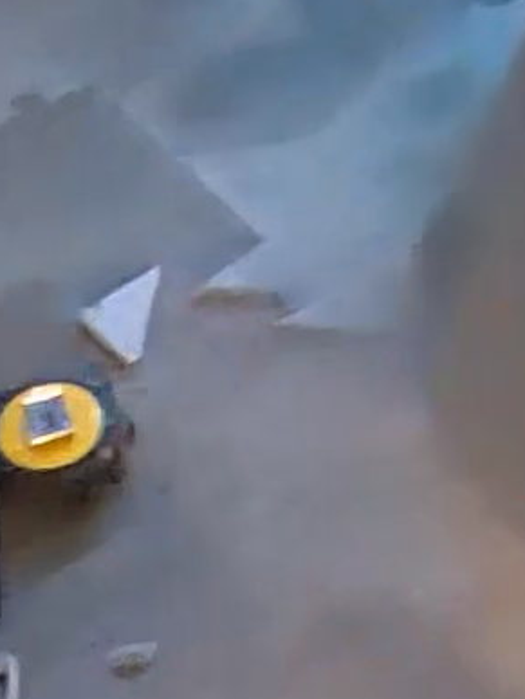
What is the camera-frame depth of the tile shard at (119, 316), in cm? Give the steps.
Opposite edges: (79, 324), (160, 272)
Real span across the view ≈ 5.9 cm
Apparent span = sqrt((160 - 79)^2 + (324 - 272)^2) = 96 px
Focal length ≈ 1110 px
Depth = focal length * real span / apparent span = 1110 * 5.9 / 96 = 68.2 cm
